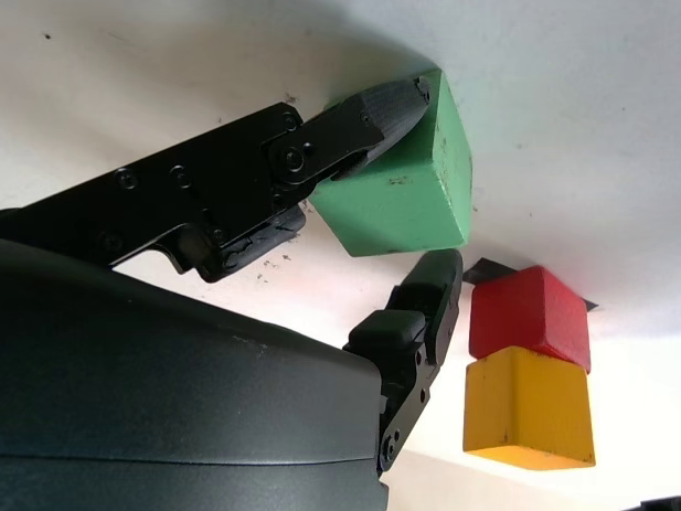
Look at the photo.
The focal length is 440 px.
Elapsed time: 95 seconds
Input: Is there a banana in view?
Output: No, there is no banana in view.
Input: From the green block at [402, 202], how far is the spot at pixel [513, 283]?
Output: 13.6 cm
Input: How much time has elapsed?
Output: 95 seconds
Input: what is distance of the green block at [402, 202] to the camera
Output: 14.2 cm
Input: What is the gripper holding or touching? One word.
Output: Block
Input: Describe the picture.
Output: A black robot gripper is around a green block on a pale surface, with a red block and a yellow block nearby.
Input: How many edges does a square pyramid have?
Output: Eight edges
